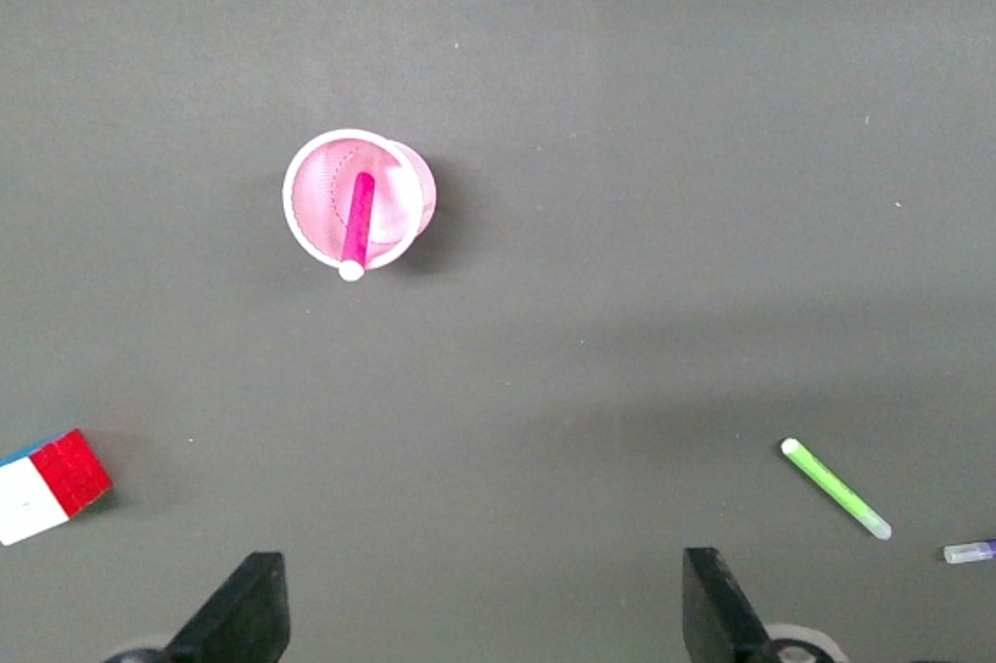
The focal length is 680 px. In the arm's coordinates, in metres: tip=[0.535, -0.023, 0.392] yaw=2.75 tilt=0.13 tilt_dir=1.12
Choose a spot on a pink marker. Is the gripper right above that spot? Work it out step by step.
Pink marker: at (352, 265)
Spot straight below the gripper: (521, 306)
Gap right in the image ~ -0.104 m
Gap up in the image ~ 0.049 m
Image right, in the arm's axes = (cos(yaw), sin(yaw)) = (cos(2.75), sin(2.75)) = (-0.924, 0.382)
Image up, in the arm's axes = (-sin(yaw), cos(yaw)) = (-0.382, -0.924)
Move = gap right * image right + gap up * image up = -0.104 * (-0.924, 0.382) + 0.049 * (-0.382, -0.924) = (0.077, -0.085) m
Goal = tip + move = (0.535, -0.023) + (0.077, -0.085) = (0.612, -0.108) m
Length of the move = sqrt(0.077**2 + (-0.085)**2) = 0.115 m
Lined up (within 0.02 m)? 0.115 >= 0.02, so no
